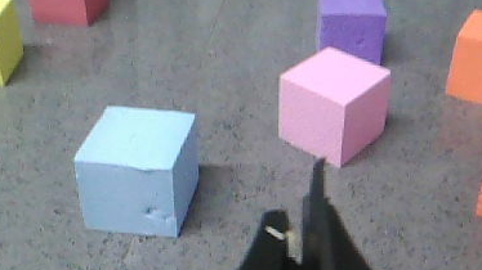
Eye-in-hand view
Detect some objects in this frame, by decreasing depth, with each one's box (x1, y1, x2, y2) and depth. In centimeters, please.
- pink cube: [278, 48, 390, 167]; 45.1 cm
- light blue cube: [75, 107, 198, 237]; 38.2 cm

